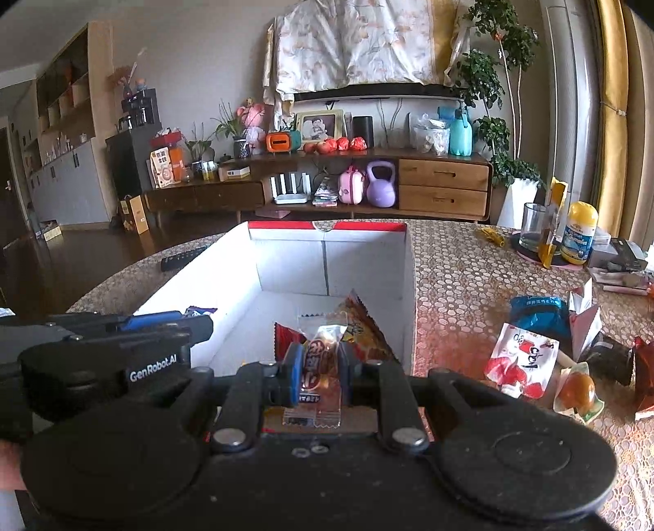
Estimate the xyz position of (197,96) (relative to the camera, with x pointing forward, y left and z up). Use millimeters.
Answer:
(1880, 949, 1384)

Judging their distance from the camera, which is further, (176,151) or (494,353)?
(176,151)

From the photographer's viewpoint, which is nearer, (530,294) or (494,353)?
(494,353)

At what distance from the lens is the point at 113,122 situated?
2086 mm

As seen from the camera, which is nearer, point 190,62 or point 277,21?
point 277,21

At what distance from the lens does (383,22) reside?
1.208 m

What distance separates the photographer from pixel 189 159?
213.8cm

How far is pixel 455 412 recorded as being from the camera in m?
0.065

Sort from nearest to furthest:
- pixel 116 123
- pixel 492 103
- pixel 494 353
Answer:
1. pixel 494 353
2. pixel 492 103
3. pixel 116 123

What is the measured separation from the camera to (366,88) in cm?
151.7

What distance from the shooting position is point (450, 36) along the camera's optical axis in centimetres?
116.9

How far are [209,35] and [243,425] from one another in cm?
249.6

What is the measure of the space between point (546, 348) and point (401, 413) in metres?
0.264

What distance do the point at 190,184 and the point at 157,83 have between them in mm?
1049

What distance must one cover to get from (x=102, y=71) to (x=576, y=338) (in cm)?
340.8

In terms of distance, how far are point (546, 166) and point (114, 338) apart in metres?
1.909

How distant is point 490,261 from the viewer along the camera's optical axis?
1.465 feet

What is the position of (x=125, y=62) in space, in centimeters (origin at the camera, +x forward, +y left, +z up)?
(180.6, 178.8, 196.2)

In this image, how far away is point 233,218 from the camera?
6.869 ft

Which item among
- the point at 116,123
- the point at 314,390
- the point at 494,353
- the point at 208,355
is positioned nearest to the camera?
the point at 314,390

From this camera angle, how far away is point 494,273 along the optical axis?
41.3 centimetres

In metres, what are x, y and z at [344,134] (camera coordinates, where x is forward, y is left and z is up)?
(1.757, -0.143, 0.896)

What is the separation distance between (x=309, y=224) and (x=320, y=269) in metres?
0.060
